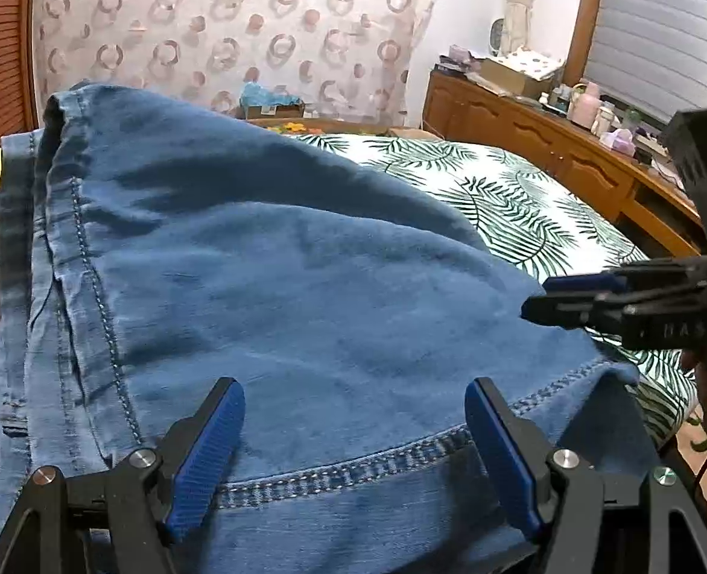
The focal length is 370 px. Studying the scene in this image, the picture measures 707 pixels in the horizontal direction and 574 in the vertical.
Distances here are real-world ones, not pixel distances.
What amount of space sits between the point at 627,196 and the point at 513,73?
90.6 centimetres

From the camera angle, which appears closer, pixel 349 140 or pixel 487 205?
pixel 487 205

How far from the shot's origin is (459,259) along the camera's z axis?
183mm

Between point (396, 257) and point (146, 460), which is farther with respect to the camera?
point (396, 257)

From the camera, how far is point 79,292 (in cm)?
12.7

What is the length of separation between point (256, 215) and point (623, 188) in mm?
1457

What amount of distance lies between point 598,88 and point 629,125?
24.3cm

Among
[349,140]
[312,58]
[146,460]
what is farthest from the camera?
[312,58]

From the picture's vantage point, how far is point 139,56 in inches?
55.46

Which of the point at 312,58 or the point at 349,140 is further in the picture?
the point at 312,58

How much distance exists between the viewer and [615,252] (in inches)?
13.95

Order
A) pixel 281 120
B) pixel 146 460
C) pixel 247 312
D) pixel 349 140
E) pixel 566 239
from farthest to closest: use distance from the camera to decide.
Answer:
pixel 281 120 > pixel 349 140 > pixel 566 239 > pixel 247 312 > pixel 146 460

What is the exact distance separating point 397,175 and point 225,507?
0.365 m

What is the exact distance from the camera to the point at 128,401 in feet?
0.354

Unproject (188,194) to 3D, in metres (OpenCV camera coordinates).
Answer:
(-0.084, -0.047, 0.174)

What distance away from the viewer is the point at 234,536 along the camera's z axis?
3.18 inches

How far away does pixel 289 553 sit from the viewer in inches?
3.19

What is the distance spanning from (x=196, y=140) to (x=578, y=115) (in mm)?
1882

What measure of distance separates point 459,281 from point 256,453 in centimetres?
12.1

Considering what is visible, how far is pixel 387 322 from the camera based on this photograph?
6.09 inches

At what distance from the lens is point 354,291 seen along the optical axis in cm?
16.2

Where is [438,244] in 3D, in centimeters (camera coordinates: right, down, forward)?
(4.2, -2.1, 18.4)

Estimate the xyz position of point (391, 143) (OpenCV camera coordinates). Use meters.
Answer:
(0.051, -0.192, 0.472)
